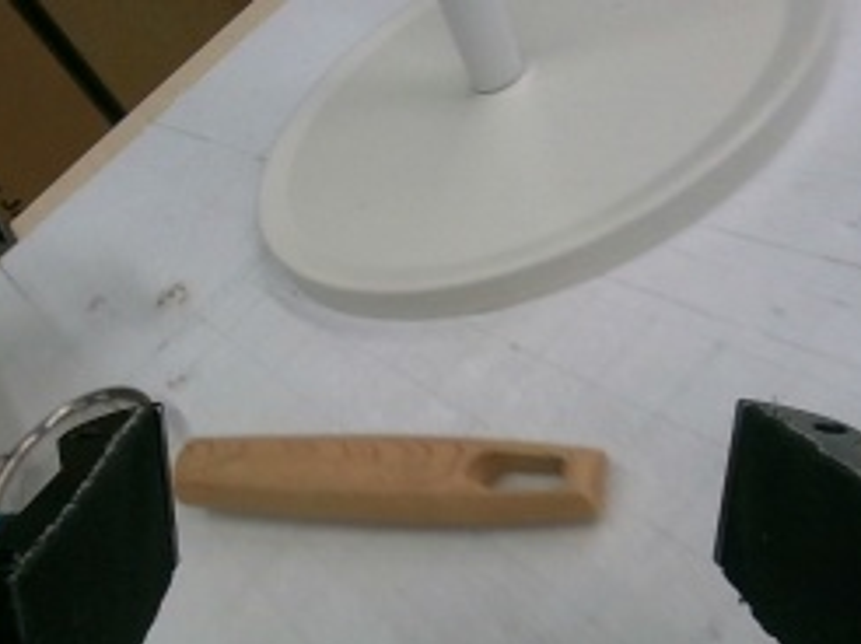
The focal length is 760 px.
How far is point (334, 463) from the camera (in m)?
0.19
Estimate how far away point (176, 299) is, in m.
0.32
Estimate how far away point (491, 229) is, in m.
0.23
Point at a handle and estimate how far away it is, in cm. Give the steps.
Pixel: (390, 477)
Edge pixels: (392, 435), (392, 526)
Span in the image = 526 − 435 = 91 px
Actual span ≈ 2.2 cm
Distance from the camera = focal length × actual span / span in the image = 760 × 2.2 / 91 = 18.4 cm
